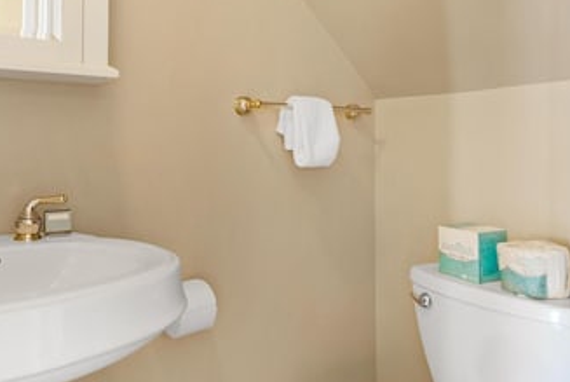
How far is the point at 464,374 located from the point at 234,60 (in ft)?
3.23

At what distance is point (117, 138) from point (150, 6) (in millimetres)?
358

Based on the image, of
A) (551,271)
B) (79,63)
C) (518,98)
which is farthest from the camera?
(518,98)

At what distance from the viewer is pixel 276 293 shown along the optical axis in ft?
5.00

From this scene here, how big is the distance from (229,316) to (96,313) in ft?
2.69

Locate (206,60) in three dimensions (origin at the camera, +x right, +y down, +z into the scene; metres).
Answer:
(-0.22, -0.36, 1.30)

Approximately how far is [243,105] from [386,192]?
26.0 inches

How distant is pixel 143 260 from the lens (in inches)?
35.0

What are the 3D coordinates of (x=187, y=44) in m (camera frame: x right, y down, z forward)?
(-0.27, -0.40, 1.26)

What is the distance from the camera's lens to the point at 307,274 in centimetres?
161

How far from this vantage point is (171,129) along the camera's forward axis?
4.08ft

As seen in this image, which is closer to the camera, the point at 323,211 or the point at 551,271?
the point at 551,271

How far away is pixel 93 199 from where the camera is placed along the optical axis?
3.62 feet

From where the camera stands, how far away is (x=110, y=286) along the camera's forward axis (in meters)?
0.64

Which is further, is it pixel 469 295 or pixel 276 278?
pixel 276 278

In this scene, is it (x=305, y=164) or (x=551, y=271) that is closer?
(x=551, y=271)

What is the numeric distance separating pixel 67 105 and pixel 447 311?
1.05 metres

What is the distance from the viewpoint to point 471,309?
4.18 feet

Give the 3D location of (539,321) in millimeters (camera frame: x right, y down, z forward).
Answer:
(513, 267, 1168)

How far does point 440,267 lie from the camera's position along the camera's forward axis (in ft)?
4.59

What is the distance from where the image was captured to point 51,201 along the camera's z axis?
98cm

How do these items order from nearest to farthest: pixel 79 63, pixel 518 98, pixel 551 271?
pixel 79 63 < pixel 551 271 < pixel 518 98

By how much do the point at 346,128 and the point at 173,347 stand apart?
91cm
